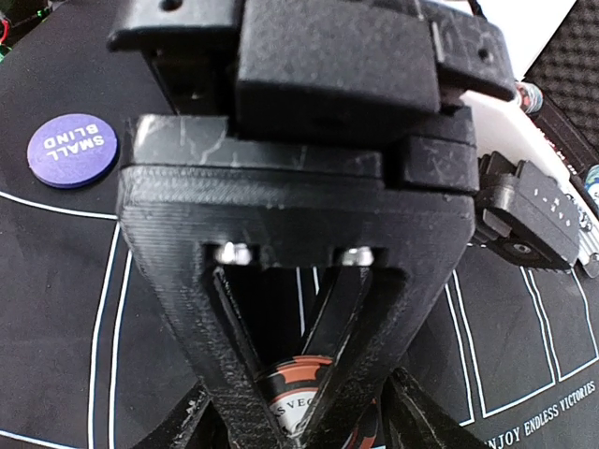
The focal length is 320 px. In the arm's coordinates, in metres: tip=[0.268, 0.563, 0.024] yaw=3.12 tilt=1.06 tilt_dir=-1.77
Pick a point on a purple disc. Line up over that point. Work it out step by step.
Purple disc: pixel (73, 149)
Going straight down, the gripper lands at: (305, 385)
Offset right in the picture ≈ -0.110 m
Offset up in the picture ≈ 0.090 m
Picture right, in the arm's axes = (cos(yaw), sin(yaw)) = (cos(3.12), sin(3.12)) = (-1.000, 0.022)
Picture up, in the arm's axes = (-sin(yaw), cos(yaw)) = (-0.022, -1.000)
Move = offset right · picture right + offset up · picture up = -0.110 · (-1.000, 0.022) + 0.090 · (-0.022, -1.000) = (0.108, -0.092) m
Target = tip + move = (0.268, 0.563) + (0.108, -0.092) = (0.376, 0.471) m
Distance to move = √(0.108² + (-0.092)²) = 0.142 m
Already lined up (within 0.02 m)? 0.142 ≥ 0.02, so no
